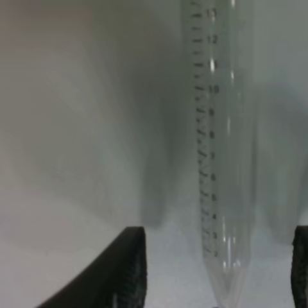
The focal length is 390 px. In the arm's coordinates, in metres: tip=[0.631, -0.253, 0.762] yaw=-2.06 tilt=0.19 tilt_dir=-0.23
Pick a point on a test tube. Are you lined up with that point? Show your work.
Test tube: pixel (221, 128)
Spot straight below the gripper: (214, 228)
Error right in the picture ≈ 0.001 m
Error up in the picture ≈ 0.036 m
Picture right, in the arm's axes = (cos(yaw), sin(yaw)) = (cos(-2.06), sin(-2.06)) = (-0.470, -0.883)
Picture up, in the arm's axes = (-sin(yaw), cos(yaw)) = (0.883, -0.470)
Move = error right × picture right + error up × picture up = 0.001 × (-0.470, -0.883) + 0.036 × (0.883, -0.470) = (0.031, -0.018) m
Target = tip + move = (0.631, -0.253) + (0.031, -0.018) = (0.662, -0.271) m
Distance to move = √(0.031² + (-0.018)²) = 0.036 m
Lined up (within 0.02 m)? 0.036 ≥ 0.02, so no
